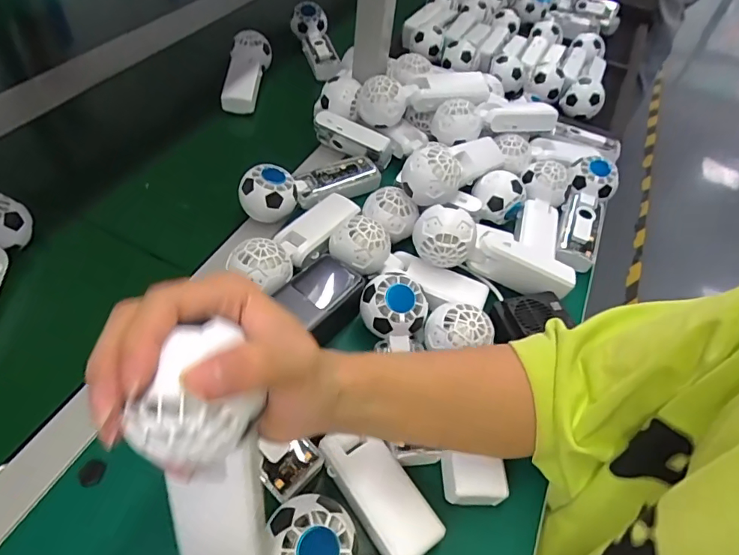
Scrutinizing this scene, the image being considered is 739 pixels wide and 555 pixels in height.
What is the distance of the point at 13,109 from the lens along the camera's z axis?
3.447ft

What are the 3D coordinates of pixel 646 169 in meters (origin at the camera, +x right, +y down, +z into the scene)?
(1.225, -0.479, 2.100)

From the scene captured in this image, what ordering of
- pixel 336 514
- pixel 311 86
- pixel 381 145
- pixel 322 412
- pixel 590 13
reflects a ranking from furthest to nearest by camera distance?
pixel 590 13 → pixel 311 86 → pixel 381 145 → pixel 336 514 → pixel 322 412

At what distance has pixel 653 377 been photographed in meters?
0.292

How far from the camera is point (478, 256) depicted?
48.9 centimetres

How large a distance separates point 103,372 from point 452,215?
34.3 cm

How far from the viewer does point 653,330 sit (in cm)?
30.8

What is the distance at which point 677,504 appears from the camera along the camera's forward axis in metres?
0.243

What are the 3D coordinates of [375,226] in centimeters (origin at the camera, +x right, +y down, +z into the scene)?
(0.6, -5.2, 48.0)

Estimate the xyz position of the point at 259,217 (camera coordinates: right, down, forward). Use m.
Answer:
(-0.123, -0.068, 0.532)

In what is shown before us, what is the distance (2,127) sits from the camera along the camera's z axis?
1064 millimetres

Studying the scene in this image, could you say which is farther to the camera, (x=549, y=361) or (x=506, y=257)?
(x=506, y=257)

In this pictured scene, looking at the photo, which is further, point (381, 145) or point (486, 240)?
point (381, 145)

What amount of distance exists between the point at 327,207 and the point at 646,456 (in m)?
0.382

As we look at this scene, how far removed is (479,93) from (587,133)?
0.187m

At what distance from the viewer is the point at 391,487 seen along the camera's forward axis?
1.151ft

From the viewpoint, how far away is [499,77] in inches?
28.74

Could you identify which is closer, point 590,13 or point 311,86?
point 311,86

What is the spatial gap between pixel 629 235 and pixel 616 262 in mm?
132

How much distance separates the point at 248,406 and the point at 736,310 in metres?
0.267

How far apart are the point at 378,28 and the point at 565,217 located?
38.1 cm

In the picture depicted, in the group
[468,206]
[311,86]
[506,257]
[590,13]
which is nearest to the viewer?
[506,257]

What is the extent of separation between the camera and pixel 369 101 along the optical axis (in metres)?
0.608
